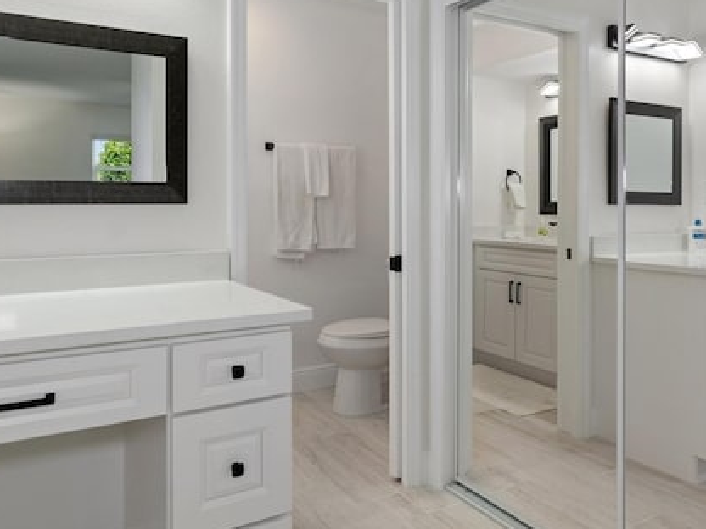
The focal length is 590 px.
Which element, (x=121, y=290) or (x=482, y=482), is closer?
(x=121, y=290)

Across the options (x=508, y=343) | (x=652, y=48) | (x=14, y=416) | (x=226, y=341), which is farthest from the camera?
(x=508, y=343)

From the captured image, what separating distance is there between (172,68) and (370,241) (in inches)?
85.9

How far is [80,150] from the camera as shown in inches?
67.3

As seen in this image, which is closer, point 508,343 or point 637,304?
point 637,304

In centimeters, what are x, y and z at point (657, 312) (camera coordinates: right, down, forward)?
(88, 14, 174)

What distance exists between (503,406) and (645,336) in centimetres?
69

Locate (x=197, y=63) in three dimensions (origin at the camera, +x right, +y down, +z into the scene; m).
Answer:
(-0.50, -0.65, 1.86)

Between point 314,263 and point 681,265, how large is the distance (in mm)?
2256

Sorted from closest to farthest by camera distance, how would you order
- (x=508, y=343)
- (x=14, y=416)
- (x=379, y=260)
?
1. (x=14, y=416)
2. (x=508, y=343)
3. (x=379, y=260)

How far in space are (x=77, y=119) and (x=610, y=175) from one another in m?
1.61

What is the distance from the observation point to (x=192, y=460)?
4.34 feet

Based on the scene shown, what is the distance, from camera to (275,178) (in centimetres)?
342

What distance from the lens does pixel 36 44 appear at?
1.63m

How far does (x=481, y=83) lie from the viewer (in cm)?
226

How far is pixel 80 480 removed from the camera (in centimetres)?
177

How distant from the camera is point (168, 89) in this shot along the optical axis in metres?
1.81

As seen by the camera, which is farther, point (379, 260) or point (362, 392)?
point (379, 260)

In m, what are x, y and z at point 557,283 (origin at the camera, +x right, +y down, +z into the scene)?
(0.70, 0.06, 2.04)

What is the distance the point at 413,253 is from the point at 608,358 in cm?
81

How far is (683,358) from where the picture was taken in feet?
5.67

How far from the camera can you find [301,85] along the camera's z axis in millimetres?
3496

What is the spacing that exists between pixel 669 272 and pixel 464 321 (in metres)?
0.86
